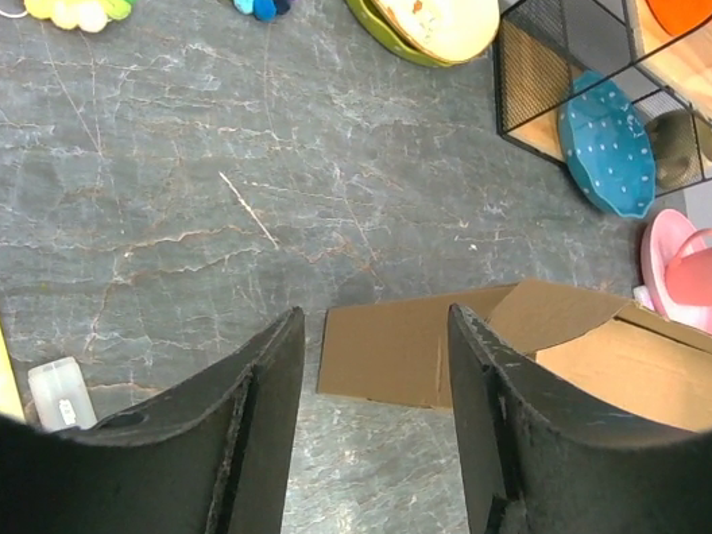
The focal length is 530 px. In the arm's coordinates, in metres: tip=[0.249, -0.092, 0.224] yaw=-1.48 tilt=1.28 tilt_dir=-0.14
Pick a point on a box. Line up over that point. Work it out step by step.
Box: at (645, 363)
Going straight down, the gripper lands at: (158, 380)
Gap right in the image: about 0.213 m
Gap up in the image: about 0.005 m
Image right, in the arm's axes = (cos(yaw), sin(yaw)) = (cos(-1.48), sin(-1.48)) = (0.091, -0.996)
Image up, in the arm's axes = (-sin(yaw), cos(yaw)) = (0.996, 0.091)
Move = gap right * image right + gap up * image up = 0.213 * (0.091, -0.996) + 0.005 * (0.996, 0.091) = (0.024, -0.212) m
New position = tip + move = (0.249, -0.092) + (0.024, -0.212) = (0.273, -0.304) m
Distance to move = sqrt(0.024^2 + (-0.212)^2) = 0.213 m
Lined up to begin with (within 0.02 m)? 0.213 >= 0.02, so no
